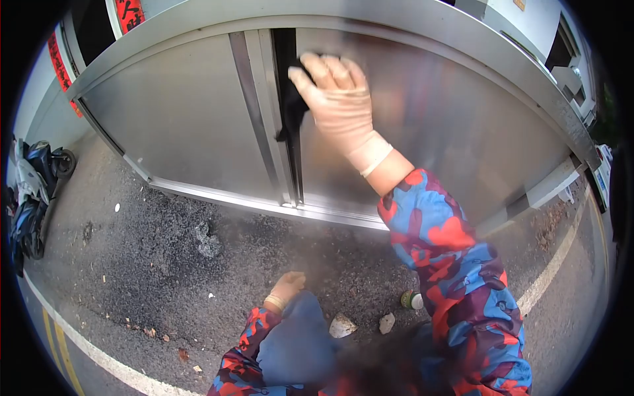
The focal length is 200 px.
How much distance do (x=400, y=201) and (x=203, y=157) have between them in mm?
977

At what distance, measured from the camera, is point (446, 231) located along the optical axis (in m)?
0.217

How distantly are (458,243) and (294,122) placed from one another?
305 mm

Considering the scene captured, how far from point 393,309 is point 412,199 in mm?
645

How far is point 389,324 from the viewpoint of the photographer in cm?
60.8

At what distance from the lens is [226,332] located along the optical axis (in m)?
0.616

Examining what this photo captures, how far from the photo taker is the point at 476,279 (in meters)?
0.168

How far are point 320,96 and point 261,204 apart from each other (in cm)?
49.6

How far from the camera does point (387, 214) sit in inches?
10.20

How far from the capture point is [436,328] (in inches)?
7.39

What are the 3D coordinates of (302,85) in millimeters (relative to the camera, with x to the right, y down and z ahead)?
(-18, -136, 219)

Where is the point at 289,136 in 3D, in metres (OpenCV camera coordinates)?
(-0.049, -0.108, 0.351)

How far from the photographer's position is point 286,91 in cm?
26.5

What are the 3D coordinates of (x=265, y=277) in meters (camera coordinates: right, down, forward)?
(-0.198, 0.312, 0.721)

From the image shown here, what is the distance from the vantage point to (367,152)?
0.854 ft

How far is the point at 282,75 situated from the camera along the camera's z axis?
0.246 m

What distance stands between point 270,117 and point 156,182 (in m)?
0.725

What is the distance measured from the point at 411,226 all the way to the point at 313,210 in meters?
0.428
